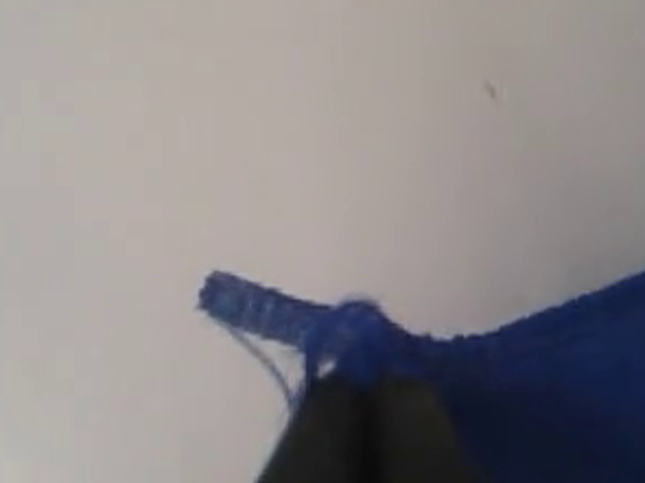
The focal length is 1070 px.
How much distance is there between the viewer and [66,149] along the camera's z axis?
321mm

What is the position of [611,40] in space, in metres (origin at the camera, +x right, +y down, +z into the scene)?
(0.087, -0.061, 0.321)

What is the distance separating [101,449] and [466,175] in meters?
0.13

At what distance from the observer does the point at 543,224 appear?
30.4cm

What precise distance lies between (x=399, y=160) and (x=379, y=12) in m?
0.05

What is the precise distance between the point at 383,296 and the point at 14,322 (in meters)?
0.10

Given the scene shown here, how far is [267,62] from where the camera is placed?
12.83 inches

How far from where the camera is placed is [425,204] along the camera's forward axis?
30.8 cm

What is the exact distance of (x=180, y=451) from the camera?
0.954 ft

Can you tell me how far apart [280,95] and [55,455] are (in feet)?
0.39

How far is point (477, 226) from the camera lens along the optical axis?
0.30 meters

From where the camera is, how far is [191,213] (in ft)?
1.02

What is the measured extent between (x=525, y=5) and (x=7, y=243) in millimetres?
170

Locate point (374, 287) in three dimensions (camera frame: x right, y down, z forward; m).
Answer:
(0.015, 0.013, 0.301)

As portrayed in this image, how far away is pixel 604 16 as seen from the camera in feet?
1.06

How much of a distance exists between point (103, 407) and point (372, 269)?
0.08 meters

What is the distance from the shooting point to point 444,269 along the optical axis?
0.30 metres

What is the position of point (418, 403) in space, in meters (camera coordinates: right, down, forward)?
(0.010, 0.016, 0.108)
